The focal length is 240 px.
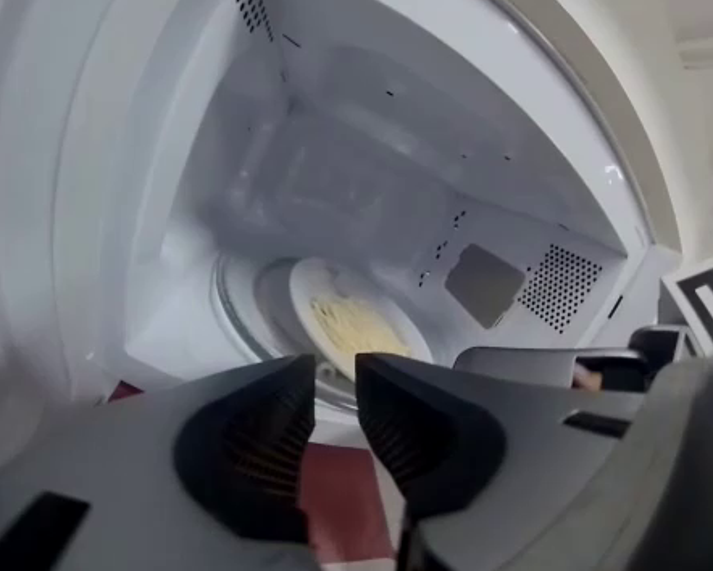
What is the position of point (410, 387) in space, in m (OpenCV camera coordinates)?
(0.018, 0.033, 0.078)

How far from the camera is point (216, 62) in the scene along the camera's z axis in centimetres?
5.4

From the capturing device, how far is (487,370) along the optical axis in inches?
5.28

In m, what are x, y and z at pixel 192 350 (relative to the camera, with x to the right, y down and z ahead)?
(-0.086, 0.039, 0.115)

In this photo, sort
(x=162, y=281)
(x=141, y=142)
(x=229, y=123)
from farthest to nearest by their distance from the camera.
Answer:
1. (x=229, y=123)
2. (x=162, y=281)
3. (x=141, y=142)

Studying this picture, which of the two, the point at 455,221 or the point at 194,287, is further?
the point at 455,221

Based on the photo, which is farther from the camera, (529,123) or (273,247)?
(273,247)

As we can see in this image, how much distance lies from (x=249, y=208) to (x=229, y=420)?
0.28 metres

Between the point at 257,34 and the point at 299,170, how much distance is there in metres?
0.23

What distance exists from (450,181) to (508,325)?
7.77 inches

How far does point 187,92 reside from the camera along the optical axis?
5.2 cm

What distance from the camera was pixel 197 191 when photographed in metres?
0.15

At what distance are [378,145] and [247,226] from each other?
19.7 centimetres

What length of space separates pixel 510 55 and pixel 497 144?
0.385 feet

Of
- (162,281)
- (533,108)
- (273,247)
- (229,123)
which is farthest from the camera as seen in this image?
(273,247)

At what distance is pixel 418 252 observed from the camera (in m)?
0.38

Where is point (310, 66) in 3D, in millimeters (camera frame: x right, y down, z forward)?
(-29, -155, 128)

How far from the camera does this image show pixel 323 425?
0.442 ft

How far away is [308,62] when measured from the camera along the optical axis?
119 mm

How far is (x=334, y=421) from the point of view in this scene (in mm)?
136

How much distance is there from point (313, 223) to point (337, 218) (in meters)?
0.04

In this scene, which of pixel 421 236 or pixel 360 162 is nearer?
pixel 360 162

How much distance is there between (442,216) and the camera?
36.2 centimetres
